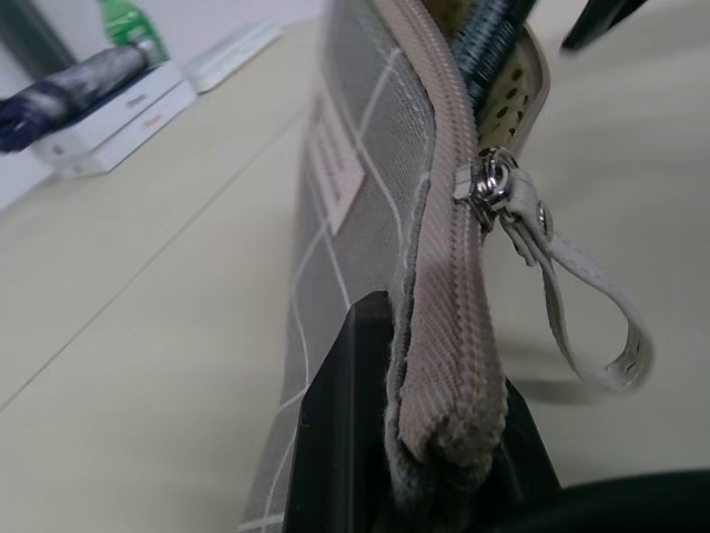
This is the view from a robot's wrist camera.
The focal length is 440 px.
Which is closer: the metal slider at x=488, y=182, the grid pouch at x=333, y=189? the metal slider
